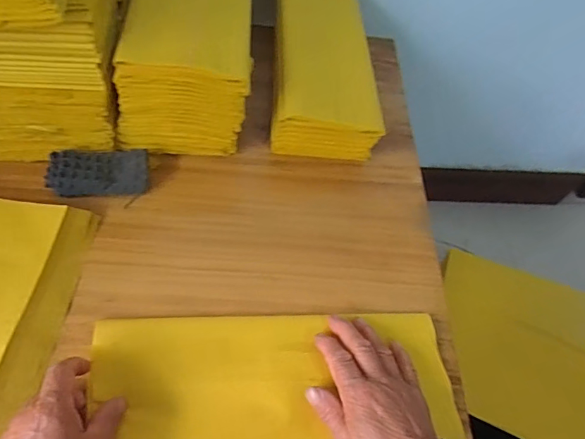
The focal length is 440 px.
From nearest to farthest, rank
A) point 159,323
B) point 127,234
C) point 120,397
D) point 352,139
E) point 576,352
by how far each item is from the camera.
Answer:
point 120,397, point 159,323, point 127,234, point 352,139, point 576,352

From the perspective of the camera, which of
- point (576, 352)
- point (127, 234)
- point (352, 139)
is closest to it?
point (127, 234)

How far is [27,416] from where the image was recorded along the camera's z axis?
0.292 m

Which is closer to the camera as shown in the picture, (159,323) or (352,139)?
(159,323)

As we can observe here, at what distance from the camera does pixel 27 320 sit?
37.8cm

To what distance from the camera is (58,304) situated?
40.0 cm

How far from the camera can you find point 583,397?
2.520 feet

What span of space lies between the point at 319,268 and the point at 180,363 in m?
0.179

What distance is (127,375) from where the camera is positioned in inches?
14.45

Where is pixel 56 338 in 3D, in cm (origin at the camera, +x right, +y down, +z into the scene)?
(-21.7, 11.0, 38.5)

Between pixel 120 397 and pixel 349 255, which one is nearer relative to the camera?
pixel 120 397

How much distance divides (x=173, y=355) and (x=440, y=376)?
244 millimetres

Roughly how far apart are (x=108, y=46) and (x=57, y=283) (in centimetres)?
25.2

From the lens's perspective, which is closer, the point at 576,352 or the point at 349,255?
the point at 349,255

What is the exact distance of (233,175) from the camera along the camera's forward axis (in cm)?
53.5

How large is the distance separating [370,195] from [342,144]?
0.069m

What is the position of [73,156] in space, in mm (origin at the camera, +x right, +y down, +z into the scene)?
(-244, -69, 481)

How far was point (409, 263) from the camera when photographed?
49.1cm

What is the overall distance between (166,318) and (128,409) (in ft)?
0.279

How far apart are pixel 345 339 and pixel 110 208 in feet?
0.942

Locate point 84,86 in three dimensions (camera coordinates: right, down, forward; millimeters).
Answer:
(-214, -136, 450)

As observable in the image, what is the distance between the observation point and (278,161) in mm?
558

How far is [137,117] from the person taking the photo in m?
0.486
